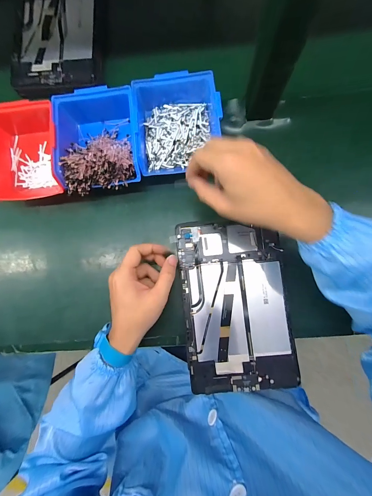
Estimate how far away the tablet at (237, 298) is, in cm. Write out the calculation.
Endpoints: (231, 223), (247, 392)
True span ≈ 24.5 cm
Span in pixels = √((247 - 231)² + (392 - 223)²) = 170 px
Focal length ≈ 240 px
Depth = focal length · true span / span in pixels = 240 · 24.5 / 170 = 34.6 cm
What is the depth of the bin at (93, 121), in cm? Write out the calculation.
Endpoints: (128, 85), (128, 184)
True span ≈ 15.5 cm
Span in pixels = 184 - 85 = 99 px
Depth = focal length · true span / span in pixels = 240 · 15.5 / 99 = 37.6 cm
